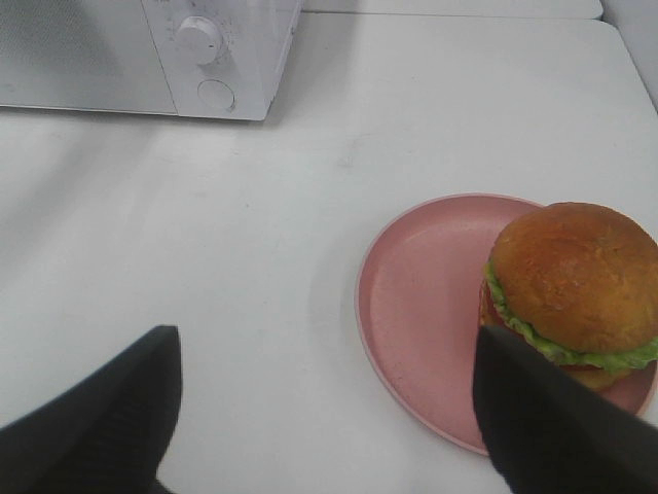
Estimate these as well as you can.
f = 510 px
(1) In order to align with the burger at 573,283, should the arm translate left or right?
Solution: right
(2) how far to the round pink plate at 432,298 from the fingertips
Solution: approx. 27.8 cm
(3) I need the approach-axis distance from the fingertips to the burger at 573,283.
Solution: approx. 14.9 cm
